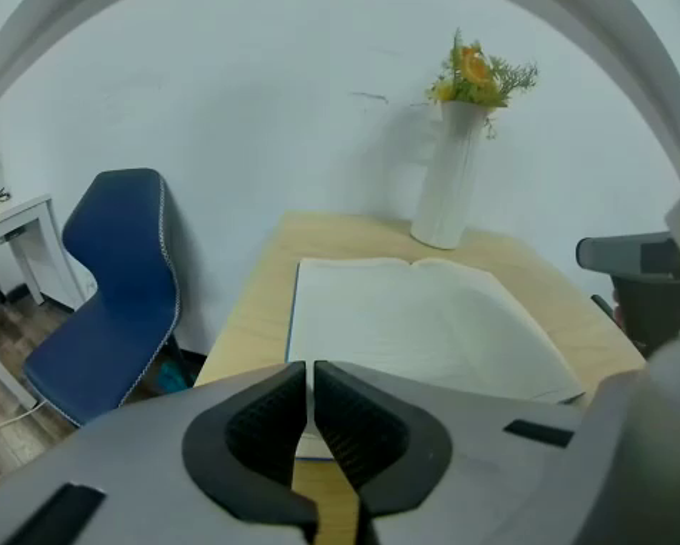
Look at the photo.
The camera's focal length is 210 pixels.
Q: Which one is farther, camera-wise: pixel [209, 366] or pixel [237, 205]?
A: pixel [237, 205]
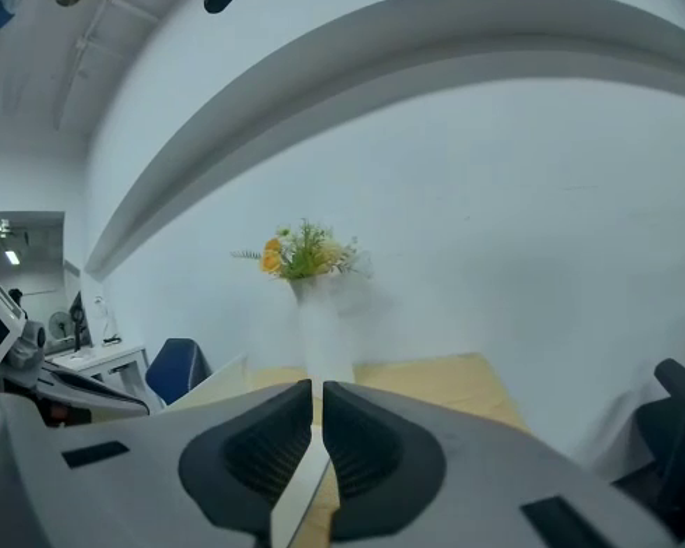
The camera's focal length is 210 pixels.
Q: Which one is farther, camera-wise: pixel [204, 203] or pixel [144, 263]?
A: pixel [144, 263]
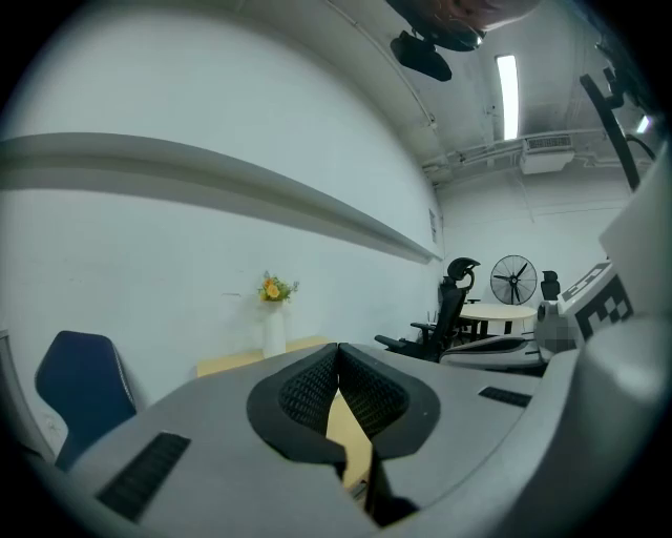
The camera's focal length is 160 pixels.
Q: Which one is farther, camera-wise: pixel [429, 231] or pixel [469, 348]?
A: pixel [429, 231]
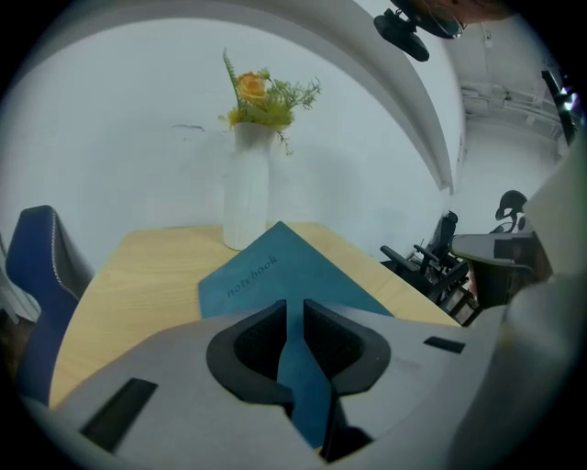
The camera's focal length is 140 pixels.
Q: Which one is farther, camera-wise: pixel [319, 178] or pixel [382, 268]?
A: pixel [319, 178]
